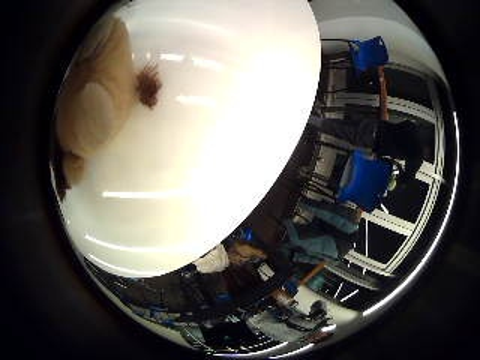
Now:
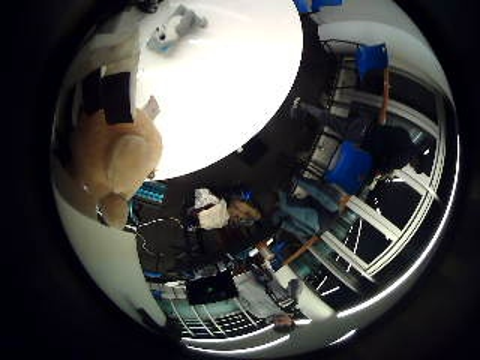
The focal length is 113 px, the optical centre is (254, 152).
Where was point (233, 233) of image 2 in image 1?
[237, 272]
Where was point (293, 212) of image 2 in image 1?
[306, 244]
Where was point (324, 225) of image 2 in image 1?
[343, 249]
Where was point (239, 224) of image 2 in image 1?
[242, 264]
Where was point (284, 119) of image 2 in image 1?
hidden
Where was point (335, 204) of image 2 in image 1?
[352, 225]
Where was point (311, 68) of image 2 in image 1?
hidden
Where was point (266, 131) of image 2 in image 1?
hidden
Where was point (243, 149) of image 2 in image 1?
hidden
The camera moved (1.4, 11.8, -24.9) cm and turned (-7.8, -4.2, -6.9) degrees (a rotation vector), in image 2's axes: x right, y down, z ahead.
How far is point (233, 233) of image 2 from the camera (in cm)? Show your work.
Same point in image 1: (237, 272)
Lens distortion: too large to triangulate
Estimated depth ≈ 136.0 cm
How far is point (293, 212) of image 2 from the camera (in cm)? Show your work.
Same point in image 1: (306, 244)
Lens distortion: too large to triangulate
Estimated depth ≈ 103.6 cm
